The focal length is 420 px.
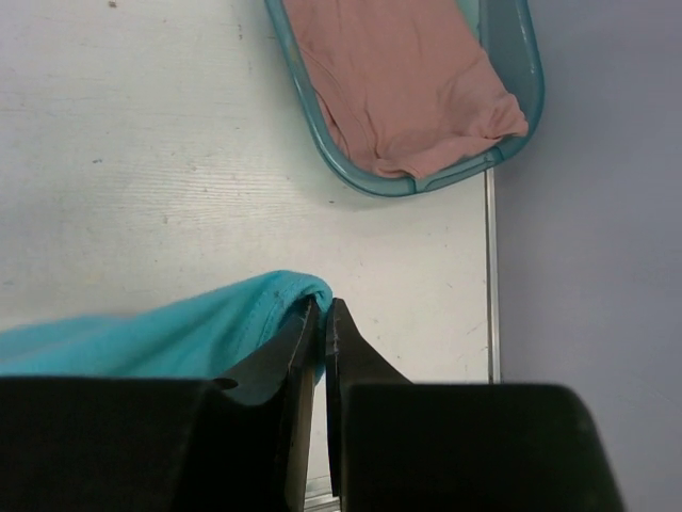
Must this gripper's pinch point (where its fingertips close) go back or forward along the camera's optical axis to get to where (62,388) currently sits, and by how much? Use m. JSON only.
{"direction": "back", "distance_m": 0.115}

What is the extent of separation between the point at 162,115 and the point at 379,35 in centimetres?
23.4

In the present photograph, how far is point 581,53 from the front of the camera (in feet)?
1.338

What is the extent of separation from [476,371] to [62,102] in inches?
20.35

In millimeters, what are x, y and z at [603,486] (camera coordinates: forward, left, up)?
(31, -19, -17)

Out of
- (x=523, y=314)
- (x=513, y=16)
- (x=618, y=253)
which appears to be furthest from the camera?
(x=523, y=314)

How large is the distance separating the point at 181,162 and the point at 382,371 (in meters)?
0.371

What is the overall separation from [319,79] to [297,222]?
143 mm

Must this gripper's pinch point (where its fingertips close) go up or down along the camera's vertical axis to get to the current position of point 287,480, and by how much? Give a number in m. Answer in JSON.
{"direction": "down", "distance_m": 0.020}

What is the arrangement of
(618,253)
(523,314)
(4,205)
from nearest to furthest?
(4,205) < (618,253) < (523,314)

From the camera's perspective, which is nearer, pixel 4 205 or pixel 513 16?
pixel 4 205

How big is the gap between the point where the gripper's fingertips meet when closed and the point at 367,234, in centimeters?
31.5

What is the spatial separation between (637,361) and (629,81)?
0.253m

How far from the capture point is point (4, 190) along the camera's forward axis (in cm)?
35.5

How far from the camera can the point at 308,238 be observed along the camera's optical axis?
1.443 feet

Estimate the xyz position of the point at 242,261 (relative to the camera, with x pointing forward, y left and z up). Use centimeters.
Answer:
(42.0, 10.0, 0.1)

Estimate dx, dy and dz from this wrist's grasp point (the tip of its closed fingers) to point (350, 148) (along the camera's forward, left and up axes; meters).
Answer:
(0.270, -0.015, 0.131)

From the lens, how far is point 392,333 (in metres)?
0.474

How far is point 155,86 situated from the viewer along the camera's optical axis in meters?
0.386

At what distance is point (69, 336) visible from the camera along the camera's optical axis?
36.6 cm

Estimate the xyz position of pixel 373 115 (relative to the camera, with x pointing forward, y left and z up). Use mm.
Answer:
(433, -33, 152)

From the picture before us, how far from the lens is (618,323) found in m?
0.397

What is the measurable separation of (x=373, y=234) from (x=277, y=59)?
0.205 m

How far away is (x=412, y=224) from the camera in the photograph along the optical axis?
475mm

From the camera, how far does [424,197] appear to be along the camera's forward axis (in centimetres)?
47.8

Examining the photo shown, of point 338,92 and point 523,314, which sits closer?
point 338,92
